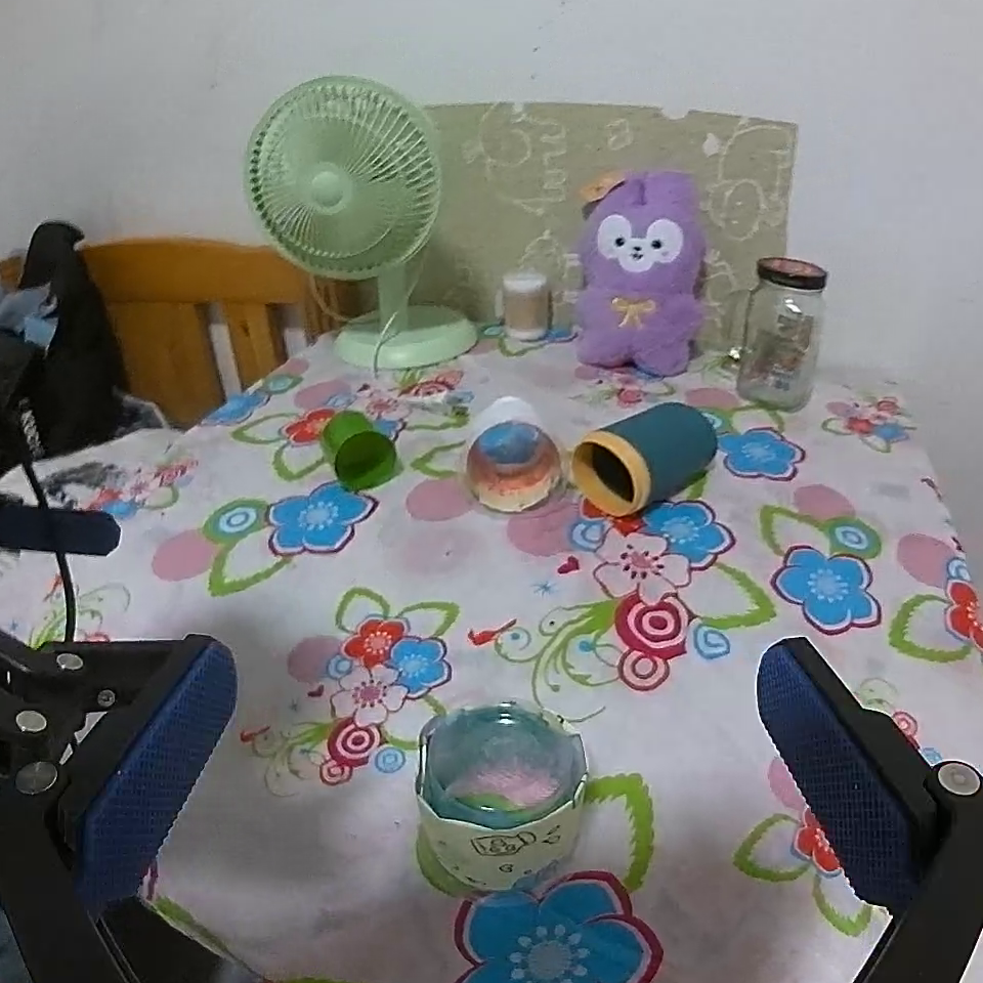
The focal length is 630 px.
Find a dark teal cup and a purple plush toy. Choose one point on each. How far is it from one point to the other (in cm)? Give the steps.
Dark teal cup: pixel (644, 461), depth ~ 43.0 cm
Purple plush toy: pixel (639, 271), depth ~ 62.6 cm
Offset in the image plane ~ 20.3 cm
Depth offset = 62.6 - 43.0 = 19.6 cm
Distance = sqrt(offset in the image plane**2 + depth offset**2) = sqrt(20.3**2 + 19.6**2) = 28.2 cm
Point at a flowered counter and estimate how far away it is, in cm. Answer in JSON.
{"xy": [706, 788], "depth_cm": 26.5}
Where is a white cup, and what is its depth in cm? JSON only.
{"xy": [513, 466], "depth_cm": 51.7}
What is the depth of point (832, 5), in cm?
47.6
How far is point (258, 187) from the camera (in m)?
0.590
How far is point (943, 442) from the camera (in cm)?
67.0
